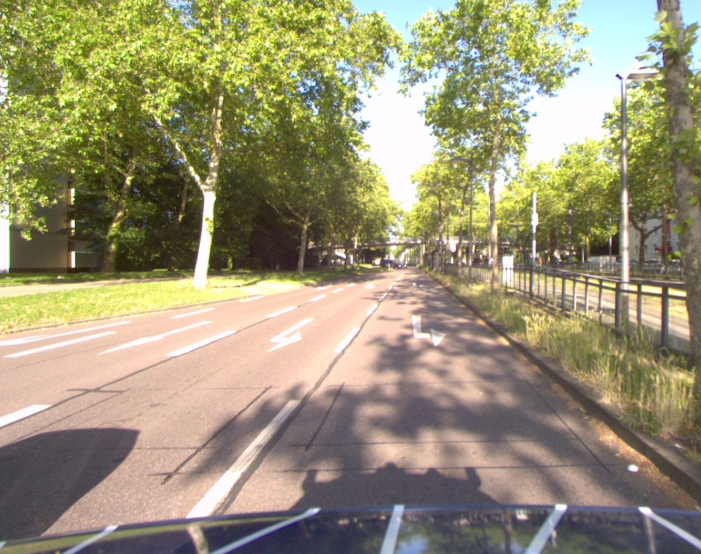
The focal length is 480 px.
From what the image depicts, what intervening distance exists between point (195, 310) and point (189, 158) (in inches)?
515

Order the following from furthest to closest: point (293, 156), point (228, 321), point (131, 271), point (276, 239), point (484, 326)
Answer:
point (276, 239), point (131, 271), point (293, 156), point (228, 321), point (484, 326)

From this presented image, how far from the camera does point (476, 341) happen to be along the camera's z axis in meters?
9.41

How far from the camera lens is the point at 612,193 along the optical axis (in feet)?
128

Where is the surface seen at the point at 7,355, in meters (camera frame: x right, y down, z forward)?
(-6.80, 1.54, 10.38)

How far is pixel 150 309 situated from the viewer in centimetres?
1745

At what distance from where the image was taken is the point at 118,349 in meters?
10.7

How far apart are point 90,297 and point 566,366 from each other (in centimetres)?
1719

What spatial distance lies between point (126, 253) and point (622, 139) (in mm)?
35787

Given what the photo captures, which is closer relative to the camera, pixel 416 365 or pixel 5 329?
pixel 416 365

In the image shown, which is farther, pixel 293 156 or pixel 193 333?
pixel 293 156

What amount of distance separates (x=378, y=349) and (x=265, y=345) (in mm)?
2616

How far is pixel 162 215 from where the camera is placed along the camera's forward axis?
40.1 metres

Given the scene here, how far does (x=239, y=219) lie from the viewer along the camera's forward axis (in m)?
46.8

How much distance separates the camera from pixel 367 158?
124ft

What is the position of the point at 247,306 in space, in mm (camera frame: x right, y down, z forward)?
(-4017, 1140, 19652)

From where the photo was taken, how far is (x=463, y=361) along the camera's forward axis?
25.2ft

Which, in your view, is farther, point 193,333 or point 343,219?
point 343,219

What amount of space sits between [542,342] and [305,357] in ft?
13.6

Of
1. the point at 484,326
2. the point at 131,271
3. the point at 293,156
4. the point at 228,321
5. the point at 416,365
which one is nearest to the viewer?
the point at 416,365

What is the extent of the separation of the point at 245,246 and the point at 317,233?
28.2 meters

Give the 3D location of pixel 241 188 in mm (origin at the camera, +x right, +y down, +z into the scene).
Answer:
(-10609, -8829, 48896)

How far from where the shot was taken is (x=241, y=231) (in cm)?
5245
